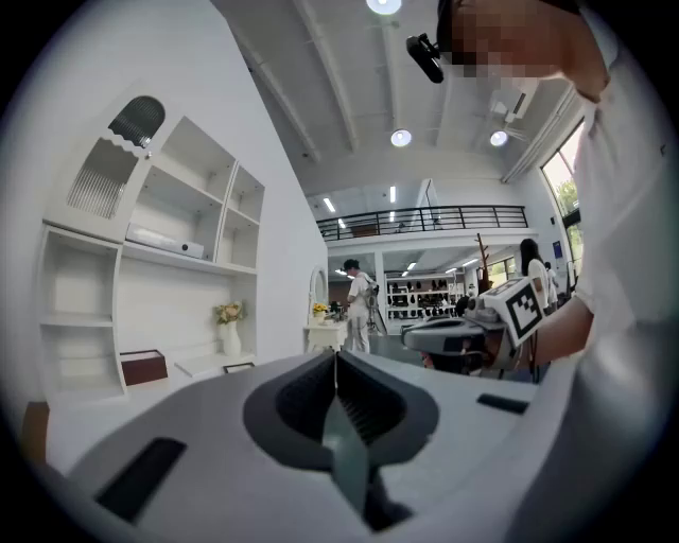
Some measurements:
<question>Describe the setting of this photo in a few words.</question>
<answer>A bright, high-ceilinged indoor space with a mezzanine</answer>
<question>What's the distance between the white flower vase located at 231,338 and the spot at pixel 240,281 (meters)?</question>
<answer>roughly 0.37m</answer>
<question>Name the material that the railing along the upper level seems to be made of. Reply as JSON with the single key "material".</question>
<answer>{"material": "metal"}</answer>
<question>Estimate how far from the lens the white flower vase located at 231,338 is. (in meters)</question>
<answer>roughly 0.78m</answer>
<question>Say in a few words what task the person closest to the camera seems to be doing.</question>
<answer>Operating hand-held grippers</answer>
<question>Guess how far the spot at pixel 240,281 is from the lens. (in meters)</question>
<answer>roughly 0.95m</answer>
